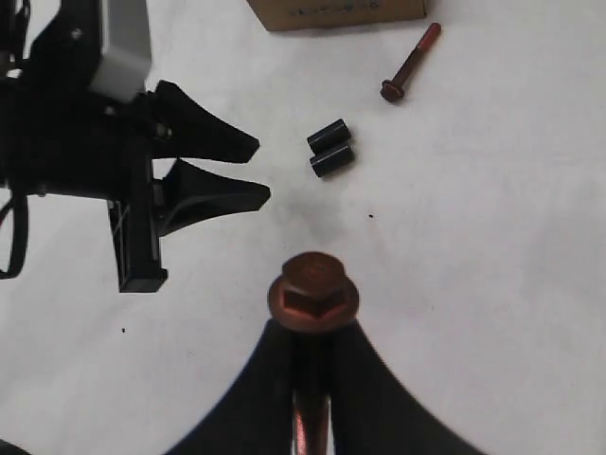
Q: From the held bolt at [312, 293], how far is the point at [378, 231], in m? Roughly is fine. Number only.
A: 0.28
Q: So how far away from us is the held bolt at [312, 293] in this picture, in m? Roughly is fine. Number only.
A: 0.09
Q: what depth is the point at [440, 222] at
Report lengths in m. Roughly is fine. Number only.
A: 0.35
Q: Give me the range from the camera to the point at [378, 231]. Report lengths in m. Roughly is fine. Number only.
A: 0.36
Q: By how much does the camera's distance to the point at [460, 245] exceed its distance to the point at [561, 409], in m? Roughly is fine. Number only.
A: 0.05
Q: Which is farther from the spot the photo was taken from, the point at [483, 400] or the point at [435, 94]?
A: point at [435, 94]
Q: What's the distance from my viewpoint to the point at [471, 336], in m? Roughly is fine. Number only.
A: 0.32
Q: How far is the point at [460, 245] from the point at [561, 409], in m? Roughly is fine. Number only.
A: 0.12
